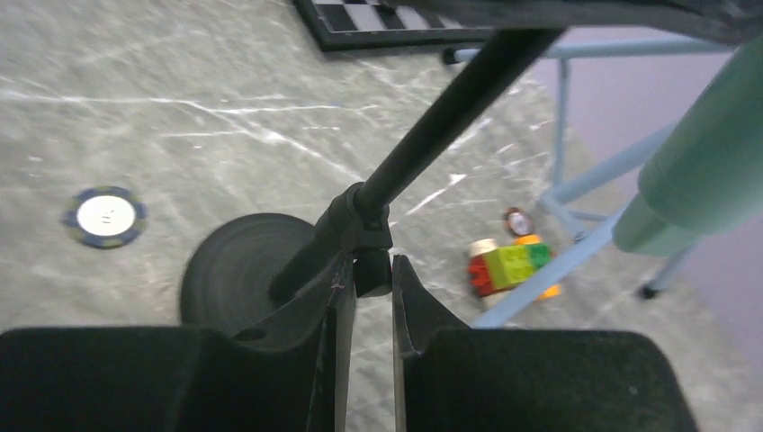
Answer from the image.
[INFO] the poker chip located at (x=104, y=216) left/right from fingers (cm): left 16.5
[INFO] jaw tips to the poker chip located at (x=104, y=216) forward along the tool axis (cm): 6.6
